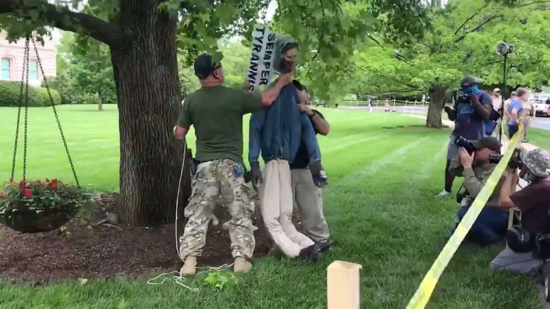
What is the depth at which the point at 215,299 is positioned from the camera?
151 inches

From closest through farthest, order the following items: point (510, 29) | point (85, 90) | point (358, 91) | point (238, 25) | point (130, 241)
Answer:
point (130, 241) → point (238, 25) → point (510, 29) → point (358, 91) → point (85, 90)

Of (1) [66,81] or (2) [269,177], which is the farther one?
(1) [66,81]

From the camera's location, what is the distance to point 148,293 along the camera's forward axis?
13.1 ft

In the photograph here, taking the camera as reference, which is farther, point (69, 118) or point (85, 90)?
point (85, 90)

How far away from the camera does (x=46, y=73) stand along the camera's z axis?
167 feet

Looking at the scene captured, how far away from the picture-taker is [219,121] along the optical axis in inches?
177

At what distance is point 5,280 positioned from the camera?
432 cm

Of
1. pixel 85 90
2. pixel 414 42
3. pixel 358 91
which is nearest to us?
pixel 414 42

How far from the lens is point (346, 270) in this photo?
1595 millimetres

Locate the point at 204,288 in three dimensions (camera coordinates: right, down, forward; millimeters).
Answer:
(-534, 1022, 4039)

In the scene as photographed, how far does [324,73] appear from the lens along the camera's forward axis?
20.4ft

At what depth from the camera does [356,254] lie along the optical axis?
16.3 ft

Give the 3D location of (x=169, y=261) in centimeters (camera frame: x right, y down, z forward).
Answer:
(-97, 99, 490)

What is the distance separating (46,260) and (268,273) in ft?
7.12

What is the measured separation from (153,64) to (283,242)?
236 centimetres

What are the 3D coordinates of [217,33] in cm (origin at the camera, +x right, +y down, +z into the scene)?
(-63, -132, 582)

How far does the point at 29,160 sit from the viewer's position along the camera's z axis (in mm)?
12406

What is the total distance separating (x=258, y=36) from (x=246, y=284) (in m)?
2.16

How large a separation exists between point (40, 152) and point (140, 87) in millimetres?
9590

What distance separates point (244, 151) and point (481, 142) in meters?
9.63

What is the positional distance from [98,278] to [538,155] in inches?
143
